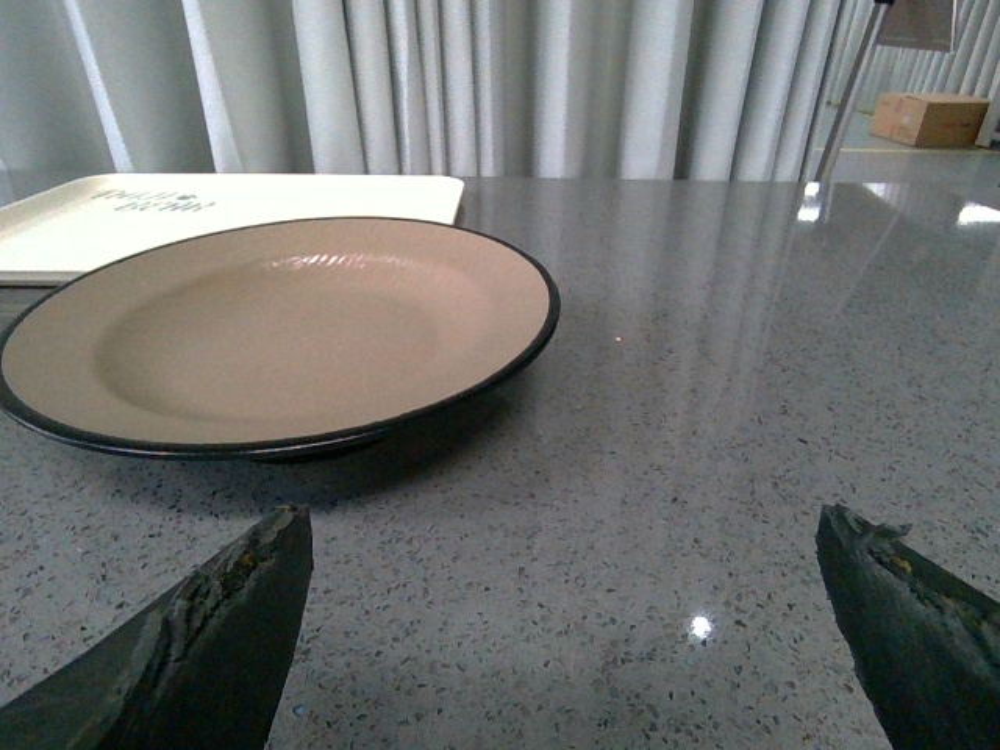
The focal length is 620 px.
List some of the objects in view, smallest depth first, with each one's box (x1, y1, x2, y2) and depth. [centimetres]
- brown plate: [0, 217, 559, 458]; 30.0 cm
- cream tray: [0, 173, 464, 286]; 50.4 cm
- white curtain: [0, 0, 838, 180]; 64.7 cm

